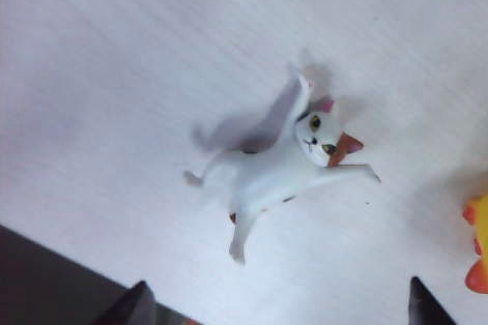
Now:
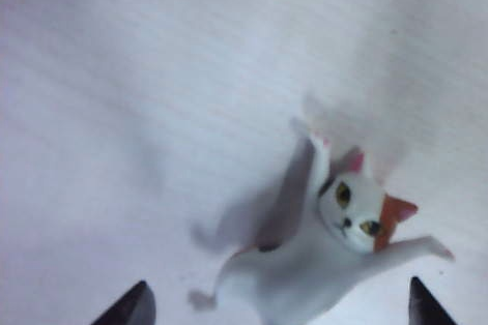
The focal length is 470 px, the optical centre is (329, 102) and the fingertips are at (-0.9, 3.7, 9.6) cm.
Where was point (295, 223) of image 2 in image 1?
[274, 138]
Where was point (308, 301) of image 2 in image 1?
[272, 193]
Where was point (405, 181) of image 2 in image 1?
[358, 128]
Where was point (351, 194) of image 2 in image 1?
[321, 123]
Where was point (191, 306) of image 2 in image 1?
[184, 180]
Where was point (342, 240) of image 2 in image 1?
[307, 153]
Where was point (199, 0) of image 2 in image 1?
out of view
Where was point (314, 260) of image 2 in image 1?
[283, 164]
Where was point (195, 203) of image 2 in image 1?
[202, 109]
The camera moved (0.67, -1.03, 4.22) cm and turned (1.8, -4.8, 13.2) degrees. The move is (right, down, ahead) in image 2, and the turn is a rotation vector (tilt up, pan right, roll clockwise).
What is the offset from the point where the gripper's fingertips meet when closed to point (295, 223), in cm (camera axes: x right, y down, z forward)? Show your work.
In image 1: (274, 138)
Lens distortion: small
With the camera's turn undone = (274, 138) rotated by (-1.8, 4.8, -13.2) degrees = (324, 160)
Shift in y = 160 - 223 = -63 px
Pixels from centre = 160 - 102 = 58 px
Depth = (focal length * move down - pixels from centre * move ahead) / shift = (470 * (-1.03) - 58 * 4.22) / (-63) = (-484.1 - 244.76) / (-63) = -728.86 / (-63) = 11.6 cm
Right of the camera = (x - centre x) * depth / focal length = (295 - 329) * 11.6 / 470 = -0.8 cm
Down from the camera = (y - centre y) * depth / focal length = (223 - 102) * 11.6 / 470 = 3.0 cm
From the fingertips = (right, down, depth) - fingertips = (-0.8, 3.0, 11.6) - (-0.9, 3.7, 9.6) = (0.1, -0.7, 2.0) cm
If I closed now, would that point be between the fingertips? no
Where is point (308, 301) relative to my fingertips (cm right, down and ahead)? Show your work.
In image 1: (272, 193)
Lens distortion: small
With the camera's turn undone = (272, 193) rotated by (-1.8, 4.8, -13.2) degrees = (335, 214)
Shift in y = 214 - 301 = -87 px
Pixels from centre = 214 - 102 = 112 px
Depth = (focal length * move down - pixels from centre * move ahead) / shift = (470 * (-1.03) - 112 * 4.22) / (-87) = (-484.1 - 472.64) / (-87) = -956.74 / (-87) = 11.0 cm
Right of the camera = (x - centre x) * depth / focal length = (308 - 329) * 11.0 / 470 = -0.5 cm
Down from the camera = (y - centre y) * depth / focal length = (301 - 102) * 11.0 / 470 = 4.7 cm
From the fingertips = (right, down, depth) - fingertips = (-0.5, 4.7, 11.0) - (-0.9, 3.7, 9.6) = (0.4, 1.0, 1.4) cm
If I closed now, would that point be between the fingertips? maybe
